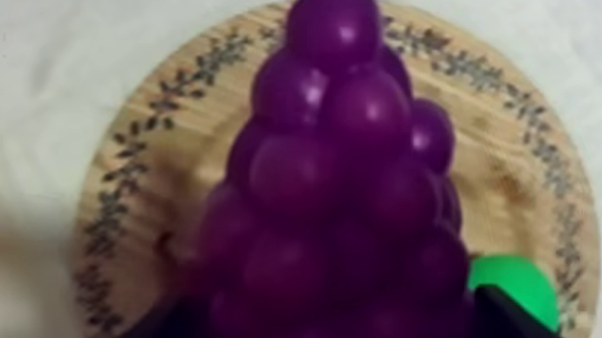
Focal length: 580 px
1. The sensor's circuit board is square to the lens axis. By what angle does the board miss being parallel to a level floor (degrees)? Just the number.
10
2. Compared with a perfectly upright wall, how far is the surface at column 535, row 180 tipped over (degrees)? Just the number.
81
